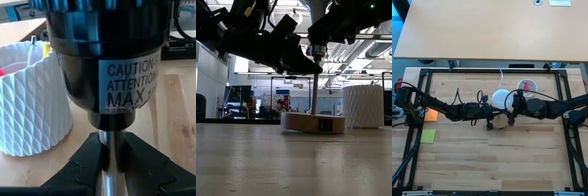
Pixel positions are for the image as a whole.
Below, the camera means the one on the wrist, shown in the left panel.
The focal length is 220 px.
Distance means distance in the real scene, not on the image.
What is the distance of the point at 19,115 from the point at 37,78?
50mm

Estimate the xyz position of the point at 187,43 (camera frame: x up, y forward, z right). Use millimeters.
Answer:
(115, 464, 189)

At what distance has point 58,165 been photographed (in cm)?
27.0

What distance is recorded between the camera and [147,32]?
0.06 metres

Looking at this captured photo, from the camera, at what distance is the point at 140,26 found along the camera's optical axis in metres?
0.06

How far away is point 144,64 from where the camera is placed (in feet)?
0.23

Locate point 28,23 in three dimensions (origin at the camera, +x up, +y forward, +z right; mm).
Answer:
(353, 1022, -326)

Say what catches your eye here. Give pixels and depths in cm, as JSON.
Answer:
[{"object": "black socket", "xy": [107, 57], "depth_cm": 6.6}, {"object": "metal stem", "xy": [108, 147], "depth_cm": 9.0}]

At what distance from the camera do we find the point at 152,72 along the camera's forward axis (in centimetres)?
7.5

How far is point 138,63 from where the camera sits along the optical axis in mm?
68

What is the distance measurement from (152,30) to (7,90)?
0.660 ft

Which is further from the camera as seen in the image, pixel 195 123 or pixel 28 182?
pixel 195 123

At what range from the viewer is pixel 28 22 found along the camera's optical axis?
1.03m

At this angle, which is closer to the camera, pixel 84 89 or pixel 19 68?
pixel 84 89

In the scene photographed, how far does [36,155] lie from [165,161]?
249 millimetres

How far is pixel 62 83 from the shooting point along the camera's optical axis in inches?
11.36

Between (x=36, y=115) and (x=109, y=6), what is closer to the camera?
(x=109, y=6)

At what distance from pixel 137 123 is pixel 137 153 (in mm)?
238
